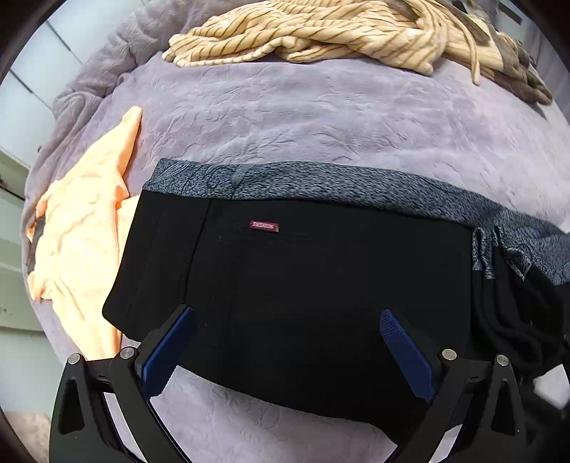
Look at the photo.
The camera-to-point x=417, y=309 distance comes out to 11.8 cm.
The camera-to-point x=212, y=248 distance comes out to 15.8 cm.
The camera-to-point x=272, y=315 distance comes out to 13.6 cm.
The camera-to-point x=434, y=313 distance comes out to 11.4 cm.
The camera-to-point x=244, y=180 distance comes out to 17.2 cm.
